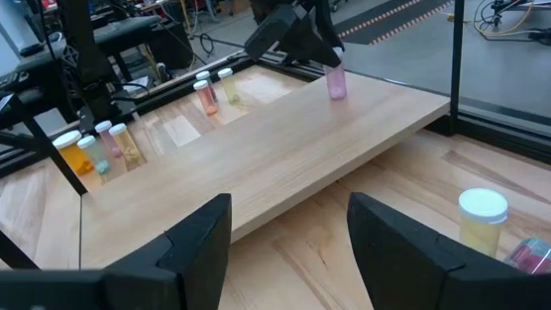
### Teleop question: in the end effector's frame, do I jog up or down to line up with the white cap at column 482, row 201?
Down.

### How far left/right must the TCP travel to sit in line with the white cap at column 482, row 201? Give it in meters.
Right: 0.129 m.

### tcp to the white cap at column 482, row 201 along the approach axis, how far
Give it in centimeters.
About 8.4 cm.

